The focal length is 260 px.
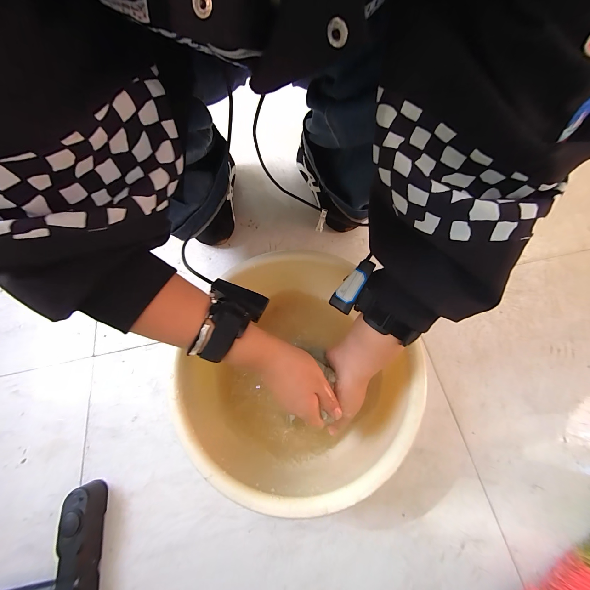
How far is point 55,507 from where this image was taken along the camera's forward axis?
38.4cm

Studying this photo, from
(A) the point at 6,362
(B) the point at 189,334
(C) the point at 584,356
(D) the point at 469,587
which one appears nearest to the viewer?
(B) the point at 189,334

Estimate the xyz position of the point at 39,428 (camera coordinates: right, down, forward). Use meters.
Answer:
(-0.427, 0.222, 0.432)

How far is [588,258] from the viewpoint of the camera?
1.654ft

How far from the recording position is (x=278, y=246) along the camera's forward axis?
21.81 inches

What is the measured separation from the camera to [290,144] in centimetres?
62.3

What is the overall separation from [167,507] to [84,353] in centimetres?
30.5

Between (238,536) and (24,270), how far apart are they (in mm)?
417

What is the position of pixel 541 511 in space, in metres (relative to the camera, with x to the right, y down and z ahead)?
(0.342, 0.299, 0.358)

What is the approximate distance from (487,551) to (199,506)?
403mm

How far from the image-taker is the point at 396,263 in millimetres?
246

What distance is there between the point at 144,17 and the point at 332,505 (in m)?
0.450

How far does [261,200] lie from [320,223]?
0.184 m

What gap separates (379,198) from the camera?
252mm

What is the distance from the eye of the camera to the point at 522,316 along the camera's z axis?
0.463m

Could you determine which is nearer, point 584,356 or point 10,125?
point 10,125

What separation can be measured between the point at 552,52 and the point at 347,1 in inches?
4.48

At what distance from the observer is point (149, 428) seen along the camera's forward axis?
0.425m

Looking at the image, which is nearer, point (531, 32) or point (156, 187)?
point (531, 32)

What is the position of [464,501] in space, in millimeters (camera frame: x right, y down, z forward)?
(242, 293, 368)

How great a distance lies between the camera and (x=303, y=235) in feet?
1.825

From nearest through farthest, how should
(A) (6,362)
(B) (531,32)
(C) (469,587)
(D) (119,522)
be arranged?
(B) (531,32)
(C) (469,587)
(D) (119,522)
(A) (6,362)
